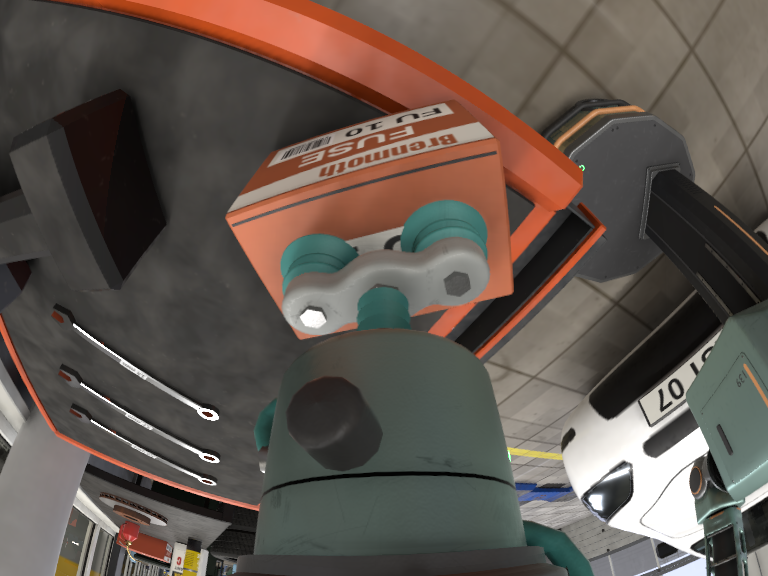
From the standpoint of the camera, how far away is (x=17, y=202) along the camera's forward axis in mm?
129

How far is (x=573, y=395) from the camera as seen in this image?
6.406ft

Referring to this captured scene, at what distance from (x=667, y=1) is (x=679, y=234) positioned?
2.609 feet

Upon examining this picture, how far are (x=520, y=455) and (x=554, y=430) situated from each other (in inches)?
16.37

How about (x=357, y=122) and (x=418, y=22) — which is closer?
(x=357, y=122)

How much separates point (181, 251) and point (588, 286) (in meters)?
1.549

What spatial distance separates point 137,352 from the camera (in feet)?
0.923

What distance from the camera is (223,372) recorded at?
0.297 metres

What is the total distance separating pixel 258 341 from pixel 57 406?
1.478 ft

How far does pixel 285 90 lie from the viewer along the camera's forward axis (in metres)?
0.155

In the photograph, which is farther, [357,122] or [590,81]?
[590,81]

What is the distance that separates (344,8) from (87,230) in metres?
0.937

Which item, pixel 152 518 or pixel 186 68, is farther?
pixel 152 518

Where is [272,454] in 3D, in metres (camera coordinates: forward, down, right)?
(0.059, 0.031, -0.021)

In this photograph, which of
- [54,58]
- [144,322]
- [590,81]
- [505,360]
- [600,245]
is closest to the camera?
[54,58]

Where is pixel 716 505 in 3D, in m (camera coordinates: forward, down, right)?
(0.394, 0.431, 0.659)

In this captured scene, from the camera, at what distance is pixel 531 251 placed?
2.053 ft

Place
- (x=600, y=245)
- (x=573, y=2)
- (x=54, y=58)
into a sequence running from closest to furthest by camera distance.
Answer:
(x=54, y=58), (x=600, y=245), (x=573, y=2)

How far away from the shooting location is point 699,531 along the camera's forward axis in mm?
1054

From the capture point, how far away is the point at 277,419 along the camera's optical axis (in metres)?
0.066

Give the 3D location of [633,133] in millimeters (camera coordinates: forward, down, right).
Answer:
(712, -400, 646)

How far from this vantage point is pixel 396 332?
0.068m

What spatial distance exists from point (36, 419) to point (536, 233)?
95.1 centimetres
